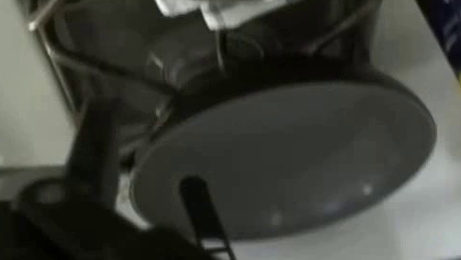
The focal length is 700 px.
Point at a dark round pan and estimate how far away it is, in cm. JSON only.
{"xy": [304, 134], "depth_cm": 46.3}
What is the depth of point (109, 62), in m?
0.474
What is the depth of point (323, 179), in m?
0.508
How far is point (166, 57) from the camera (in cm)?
46.6
